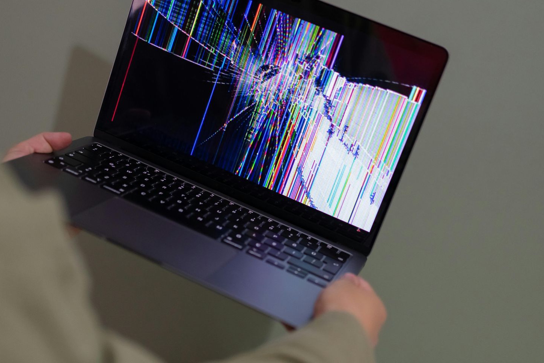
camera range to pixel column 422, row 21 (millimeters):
636
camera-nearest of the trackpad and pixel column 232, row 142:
trackpad
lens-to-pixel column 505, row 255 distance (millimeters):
661
